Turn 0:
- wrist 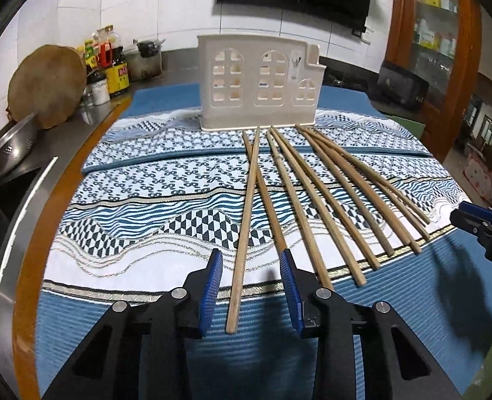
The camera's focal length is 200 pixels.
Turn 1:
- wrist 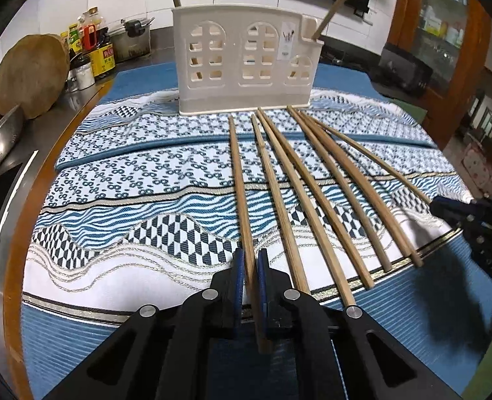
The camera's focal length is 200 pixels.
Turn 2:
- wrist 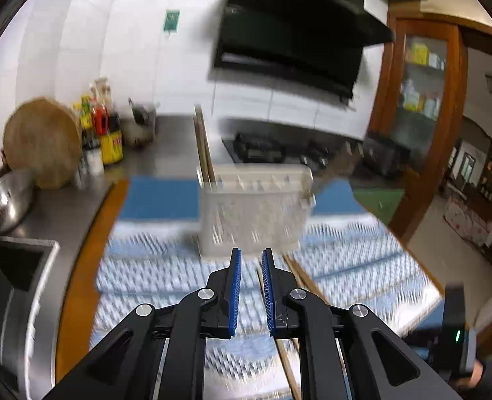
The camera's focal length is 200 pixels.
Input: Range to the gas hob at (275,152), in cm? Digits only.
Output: 90.3
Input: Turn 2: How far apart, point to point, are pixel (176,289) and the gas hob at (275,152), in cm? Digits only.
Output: 76.3
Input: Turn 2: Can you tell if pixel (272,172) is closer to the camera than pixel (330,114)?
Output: Yep.
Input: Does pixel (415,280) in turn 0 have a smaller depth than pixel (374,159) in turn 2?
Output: Yep.
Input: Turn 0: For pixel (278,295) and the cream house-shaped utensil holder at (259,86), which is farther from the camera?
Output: cream house-shaped utensil holder at (259,86)
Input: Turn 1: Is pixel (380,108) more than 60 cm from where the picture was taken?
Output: Nope.
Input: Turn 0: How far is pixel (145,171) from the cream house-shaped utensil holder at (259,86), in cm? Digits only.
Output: 18.5
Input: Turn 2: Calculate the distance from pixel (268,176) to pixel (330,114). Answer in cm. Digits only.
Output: 113.9
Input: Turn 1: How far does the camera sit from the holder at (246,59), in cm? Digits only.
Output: 19.5
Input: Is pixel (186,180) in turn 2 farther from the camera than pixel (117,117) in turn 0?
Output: Yep.
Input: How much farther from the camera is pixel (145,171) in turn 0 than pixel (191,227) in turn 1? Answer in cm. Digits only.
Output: 7.1
